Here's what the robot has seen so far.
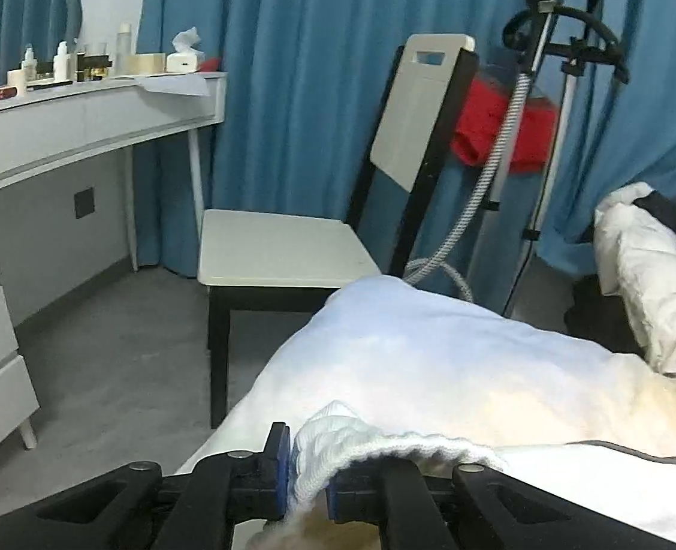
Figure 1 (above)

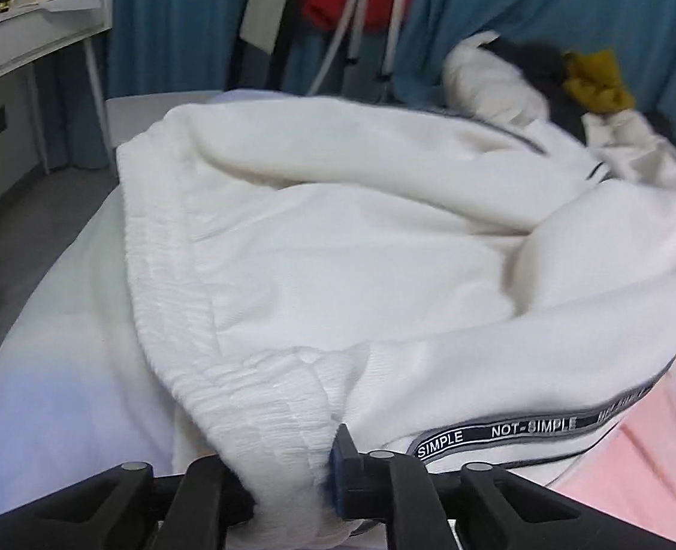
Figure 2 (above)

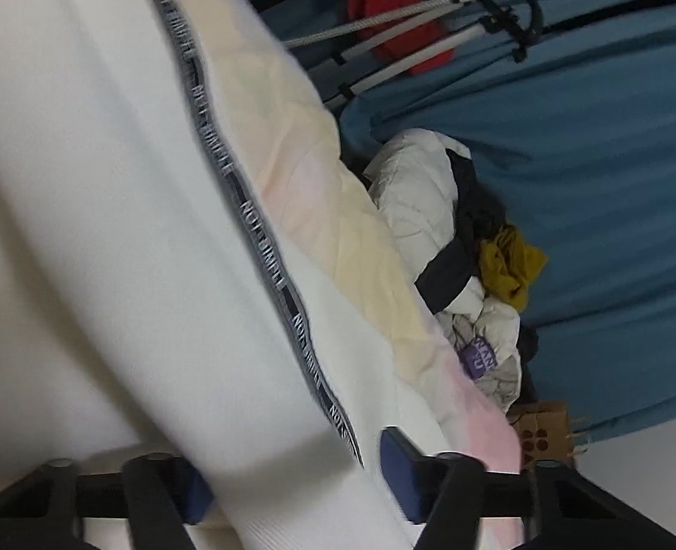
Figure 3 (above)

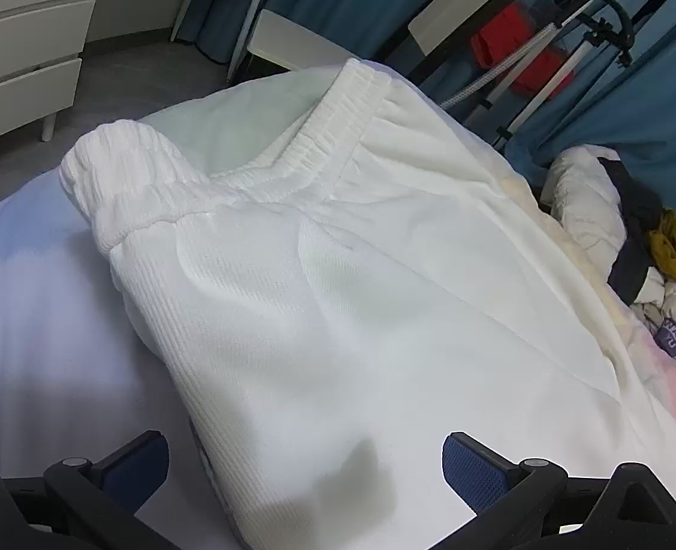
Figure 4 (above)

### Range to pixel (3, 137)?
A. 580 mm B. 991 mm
B

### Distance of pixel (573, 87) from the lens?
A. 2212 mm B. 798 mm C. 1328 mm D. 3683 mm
C

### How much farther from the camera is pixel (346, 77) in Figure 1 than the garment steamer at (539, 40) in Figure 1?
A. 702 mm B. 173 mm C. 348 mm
C

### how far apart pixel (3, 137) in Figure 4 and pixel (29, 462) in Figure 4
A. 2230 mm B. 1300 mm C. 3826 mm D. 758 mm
B

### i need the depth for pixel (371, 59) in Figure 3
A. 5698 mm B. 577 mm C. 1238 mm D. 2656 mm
C

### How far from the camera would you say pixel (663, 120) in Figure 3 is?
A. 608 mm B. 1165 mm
B

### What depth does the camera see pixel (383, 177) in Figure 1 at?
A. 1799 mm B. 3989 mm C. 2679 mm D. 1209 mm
D

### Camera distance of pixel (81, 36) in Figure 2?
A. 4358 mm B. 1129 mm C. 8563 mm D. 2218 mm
B

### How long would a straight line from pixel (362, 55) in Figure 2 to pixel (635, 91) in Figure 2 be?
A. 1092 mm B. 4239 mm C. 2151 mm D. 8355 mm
A

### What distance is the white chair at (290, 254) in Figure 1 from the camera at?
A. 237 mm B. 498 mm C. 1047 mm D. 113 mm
C

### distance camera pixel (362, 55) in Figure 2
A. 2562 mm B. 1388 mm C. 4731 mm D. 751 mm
B

